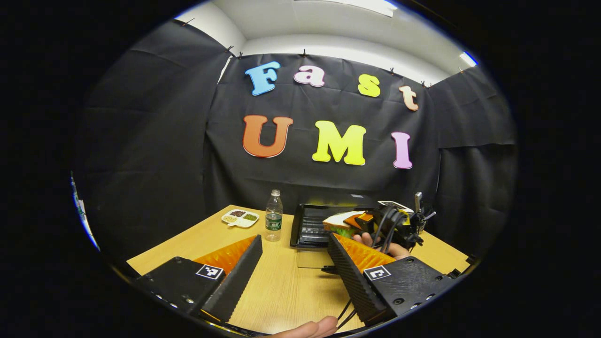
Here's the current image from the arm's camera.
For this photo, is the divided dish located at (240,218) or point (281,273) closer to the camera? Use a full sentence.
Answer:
From the camera's viewpoint, the closer of the divided dish located at (240,218) and point (281,273) is point (281,273).
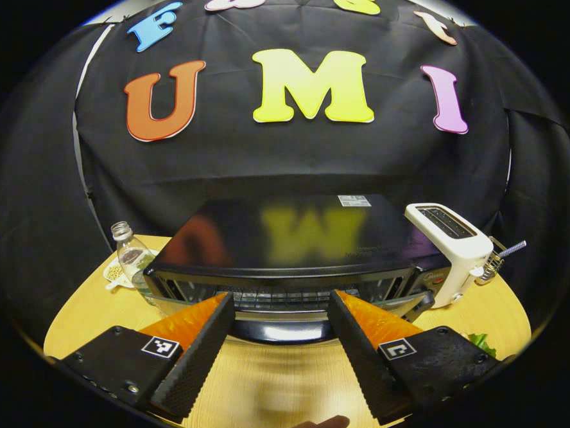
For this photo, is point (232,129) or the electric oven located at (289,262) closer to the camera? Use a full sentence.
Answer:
From the camera's viewpoint, the closer of point (232,129) and the electric oven located at (289,262) is the electric oven located at (289,262).
